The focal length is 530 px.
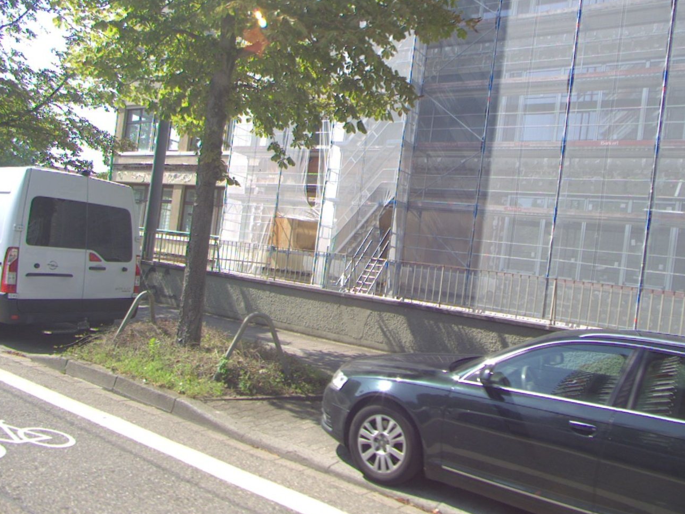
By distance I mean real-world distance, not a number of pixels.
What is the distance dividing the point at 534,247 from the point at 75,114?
13068 mm

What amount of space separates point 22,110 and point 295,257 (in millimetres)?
11992

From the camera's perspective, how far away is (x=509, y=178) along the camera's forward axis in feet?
58.9

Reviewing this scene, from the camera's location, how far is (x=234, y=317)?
12175mm

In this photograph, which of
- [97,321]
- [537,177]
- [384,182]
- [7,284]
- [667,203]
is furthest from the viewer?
[384,182]

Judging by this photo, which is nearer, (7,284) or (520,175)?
(7,284)

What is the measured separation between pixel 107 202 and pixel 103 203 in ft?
0.26

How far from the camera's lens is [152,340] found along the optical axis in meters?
7.10

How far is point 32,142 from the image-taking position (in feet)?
42.5

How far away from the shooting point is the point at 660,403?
3.83 meters

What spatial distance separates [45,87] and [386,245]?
11849mm

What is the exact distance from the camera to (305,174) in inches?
927

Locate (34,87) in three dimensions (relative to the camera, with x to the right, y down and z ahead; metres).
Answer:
(-7.26, -3.86, 13.54)

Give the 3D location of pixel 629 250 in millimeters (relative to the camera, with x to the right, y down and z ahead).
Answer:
(8810, -197, 15344)

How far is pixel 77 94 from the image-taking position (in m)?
13.8

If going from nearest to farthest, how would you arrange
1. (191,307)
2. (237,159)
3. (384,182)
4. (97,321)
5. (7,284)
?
(191,307) < (7,284) < (97,321) < (384,182) < (237,159)

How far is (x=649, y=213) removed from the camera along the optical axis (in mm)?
13782

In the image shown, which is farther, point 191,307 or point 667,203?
point 667,203

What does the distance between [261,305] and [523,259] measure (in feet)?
27.7

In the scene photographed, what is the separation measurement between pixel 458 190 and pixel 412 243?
3479 millimetres

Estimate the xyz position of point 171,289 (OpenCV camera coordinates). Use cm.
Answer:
(-417, 78, 1353)

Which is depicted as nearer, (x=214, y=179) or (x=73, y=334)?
(x=214, y=179)

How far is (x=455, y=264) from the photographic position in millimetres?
18934
